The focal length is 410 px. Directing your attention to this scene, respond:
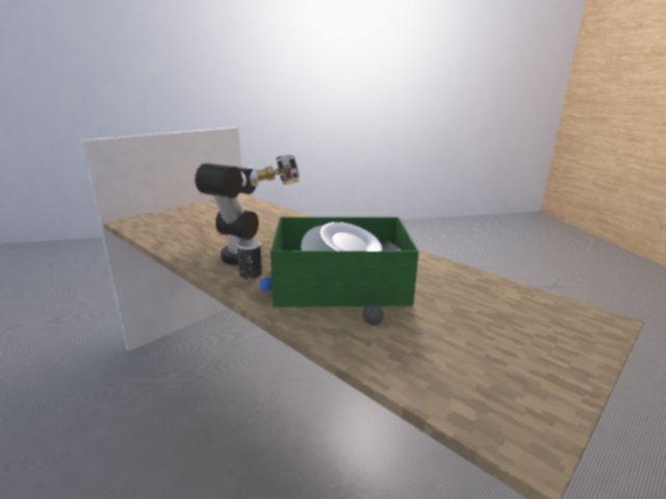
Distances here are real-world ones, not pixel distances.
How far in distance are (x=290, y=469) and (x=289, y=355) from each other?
652 millimetres

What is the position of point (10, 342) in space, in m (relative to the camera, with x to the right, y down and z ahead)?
(-1.648, 0.477, 2.121)

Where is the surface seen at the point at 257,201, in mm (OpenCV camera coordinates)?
(-393, -252, 2157)

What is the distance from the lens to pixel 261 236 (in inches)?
66.23

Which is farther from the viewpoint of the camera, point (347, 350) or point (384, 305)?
point (384, 305)

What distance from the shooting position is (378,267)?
1.13 metres

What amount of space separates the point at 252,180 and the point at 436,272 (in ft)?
2.50

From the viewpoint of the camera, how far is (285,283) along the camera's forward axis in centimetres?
114.1

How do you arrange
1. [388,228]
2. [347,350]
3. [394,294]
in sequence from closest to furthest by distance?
1. [347,350]
2. [394,294]
3. [388,228]

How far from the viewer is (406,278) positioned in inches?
45.20

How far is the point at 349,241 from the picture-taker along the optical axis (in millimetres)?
1258

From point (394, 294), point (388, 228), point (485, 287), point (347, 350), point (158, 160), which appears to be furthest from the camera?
point (158, 160)

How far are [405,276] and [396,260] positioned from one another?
0.05 meters

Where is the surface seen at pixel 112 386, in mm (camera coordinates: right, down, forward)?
(-974, 606, 1834)

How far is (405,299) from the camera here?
117.5 centimetres

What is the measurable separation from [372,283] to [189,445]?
0.99 metres

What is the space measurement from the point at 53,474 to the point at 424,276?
56.62 inches

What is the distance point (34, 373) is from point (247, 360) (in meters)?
0.96

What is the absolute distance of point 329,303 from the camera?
3.838 feet

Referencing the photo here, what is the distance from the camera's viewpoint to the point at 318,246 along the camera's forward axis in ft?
4.20

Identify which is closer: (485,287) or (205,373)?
(485,287)

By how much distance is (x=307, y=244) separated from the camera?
1264 millimetres
